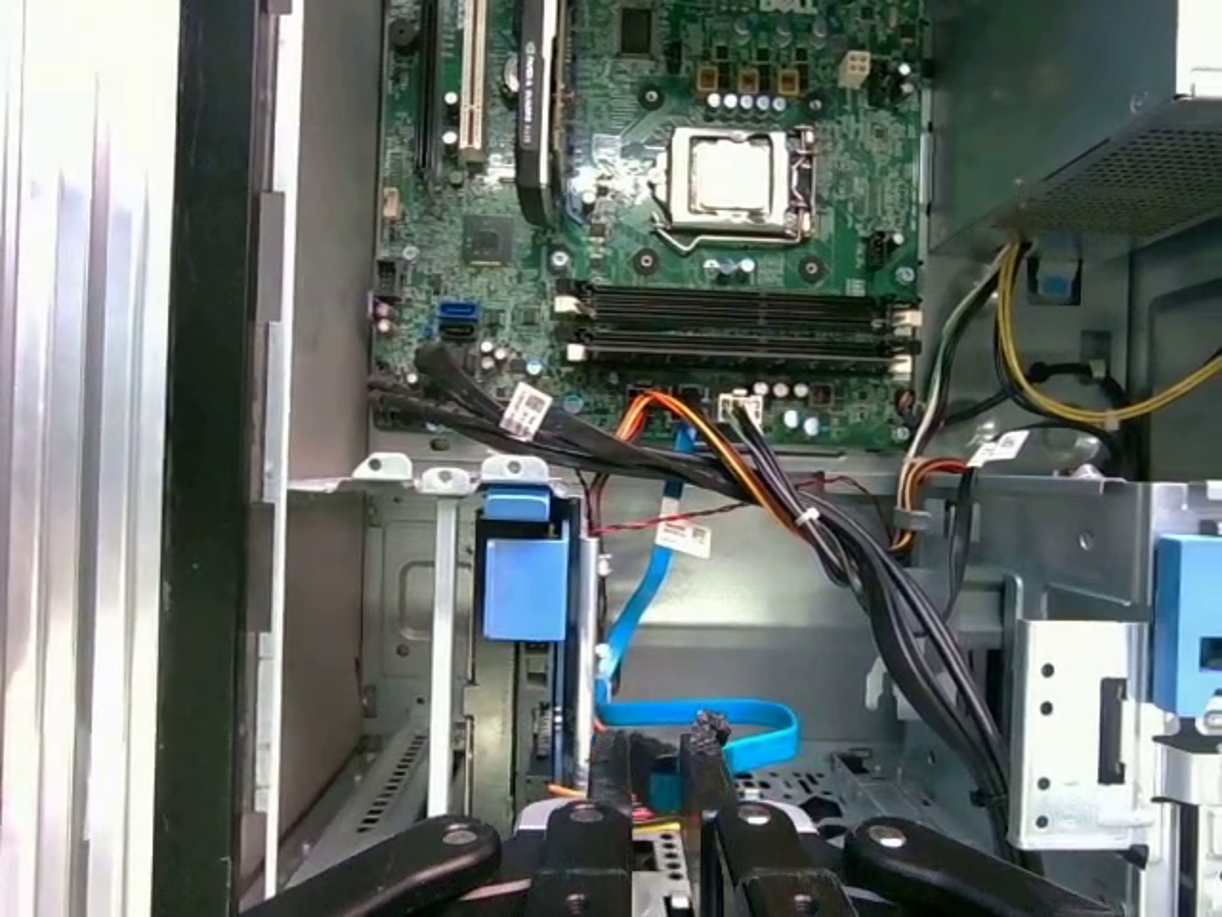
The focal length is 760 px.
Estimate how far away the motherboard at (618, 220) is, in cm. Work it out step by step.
Real span ≈ 24.2 cm
Edges: (380, 217), (918, 225)
Span in pixels = sqrt((918 - 380)^2 + (225 - 217)^2) = 538 px
Depth = focal length * real span / span in pixels = 760 * 24.2 / 538 = 34.2 cm
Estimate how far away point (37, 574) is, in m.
0.348
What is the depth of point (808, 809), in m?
0.311
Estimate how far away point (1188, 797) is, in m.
0.195
